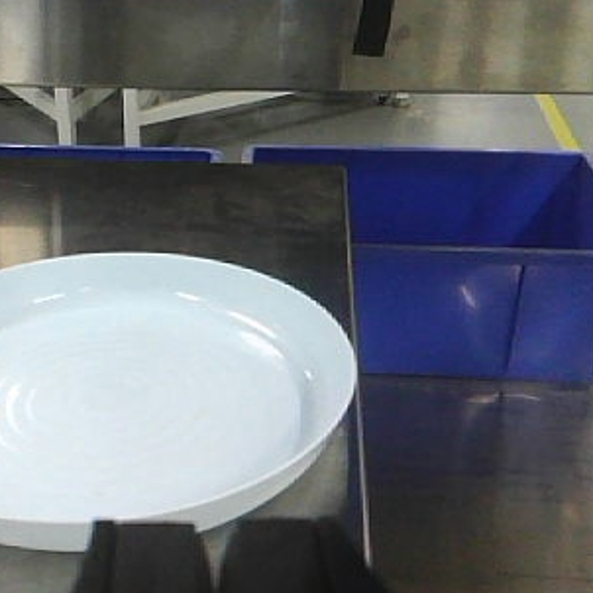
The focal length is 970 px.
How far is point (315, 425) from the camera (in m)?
0.337
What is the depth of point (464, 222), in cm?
111.3
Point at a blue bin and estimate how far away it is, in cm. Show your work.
Position in the image: (505, 264)
Endpoints: (453, 373), (457, 151)
Span in pixels = sqrt((457 - 453)^2 + (373 - 151)^2) = 222 px
Real span: about 24.7 cm
Depth = focal length * real span / span in pixels = 970 * 24.7 / 222 = 107.9 cm
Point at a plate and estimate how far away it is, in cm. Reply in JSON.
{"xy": [46, 397], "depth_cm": 36.9}
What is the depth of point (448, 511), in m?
0.930
